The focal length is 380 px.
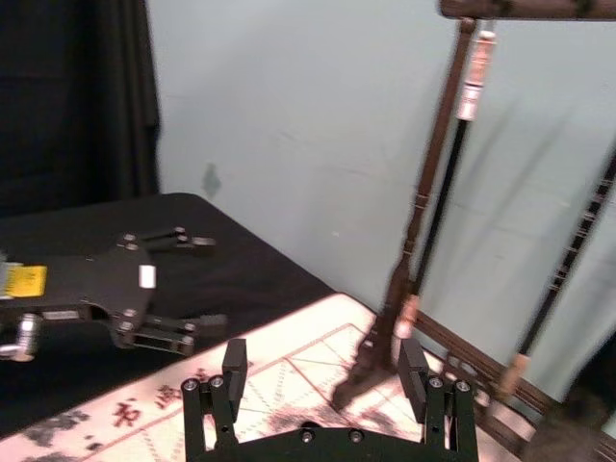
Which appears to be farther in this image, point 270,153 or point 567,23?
point 270,153

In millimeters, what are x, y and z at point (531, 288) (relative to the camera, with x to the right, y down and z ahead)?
(206, 52, 344)

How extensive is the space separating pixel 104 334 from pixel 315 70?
405 millimetres

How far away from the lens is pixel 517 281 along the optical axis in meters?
0.353

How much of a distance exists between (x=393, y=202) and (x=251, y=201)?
31.8cm

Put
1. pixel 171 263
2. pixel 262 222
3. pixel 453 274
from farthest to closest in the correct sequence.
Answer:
pixel 262 222 → pixel 171 263 → pixel 453 274

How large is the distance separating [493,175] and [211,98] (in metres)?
0.562

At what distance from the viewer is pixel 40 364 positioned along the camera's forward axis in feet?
1.151

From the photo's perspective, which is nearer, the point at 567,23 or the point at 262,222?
the point at 567,23

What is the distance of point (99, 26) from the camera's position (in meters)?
0.705

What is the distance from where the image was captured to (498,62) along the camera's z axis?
32.8 centimetres

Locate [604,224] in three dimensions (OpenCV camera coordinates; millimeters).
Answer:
(232, -5, 292)

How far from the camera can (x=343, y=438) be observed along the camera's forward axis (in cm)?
10.9

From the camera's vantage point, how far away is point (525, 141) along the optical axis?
0.324 meters

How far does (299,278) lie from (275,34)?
1.164 feet

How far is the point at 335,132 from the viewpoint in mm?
497

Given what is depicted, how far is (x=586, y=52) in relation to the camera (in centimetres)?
28.0

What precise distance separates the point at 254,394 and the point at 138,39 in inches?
29.07

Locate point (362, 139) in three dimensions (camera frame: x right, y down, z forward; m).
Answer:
(0.069, -0.113, 0.464)

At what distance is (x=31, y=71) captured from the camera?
0.692 metres

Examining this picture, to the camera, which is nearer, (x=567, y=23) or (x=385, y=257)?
(x=567, y=23)

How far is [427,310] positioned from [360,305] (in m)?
0.084

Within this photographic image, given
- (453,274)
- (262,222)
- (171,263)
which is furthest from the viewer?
(262,222)
